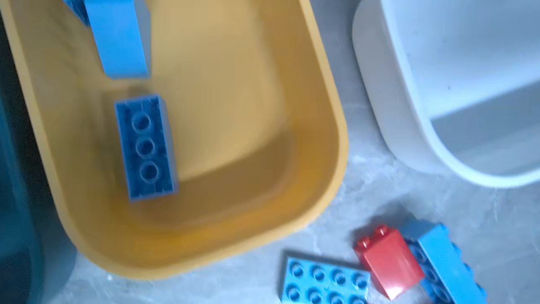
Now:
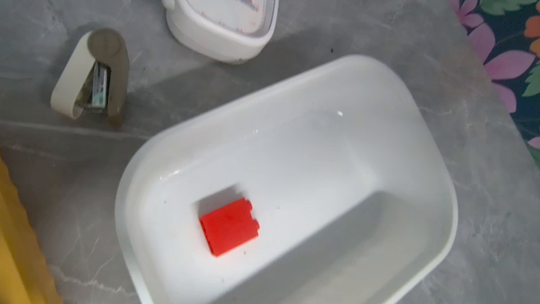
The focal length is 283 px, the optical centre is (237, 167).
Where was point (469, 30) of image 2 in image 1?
out of view
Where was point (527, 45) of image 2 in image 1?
out of view
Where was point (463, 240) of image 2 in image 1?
out of view
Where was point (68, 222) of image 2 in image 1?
hidden
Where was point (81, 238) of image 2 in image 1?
hidden
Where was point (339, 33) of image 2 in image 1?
out of view
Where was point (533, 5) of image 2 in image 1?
out of view
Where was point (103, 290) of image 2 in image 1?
hidden
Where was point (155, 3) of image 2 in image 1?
out of view
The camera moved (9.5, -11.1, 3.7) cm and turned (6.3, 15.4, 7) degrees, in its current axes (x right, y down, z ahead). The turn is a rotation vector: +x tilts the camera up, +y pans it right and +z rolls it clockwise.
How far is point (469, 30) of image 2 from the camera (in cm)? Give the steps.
In image 1: out of view, so can't triangulate
Depth ≈ 41.3 cm
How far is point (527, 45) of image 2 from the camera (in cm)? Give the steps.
In image 1: out of view, so can't triangulate
Depth ≈ 37.0 cm
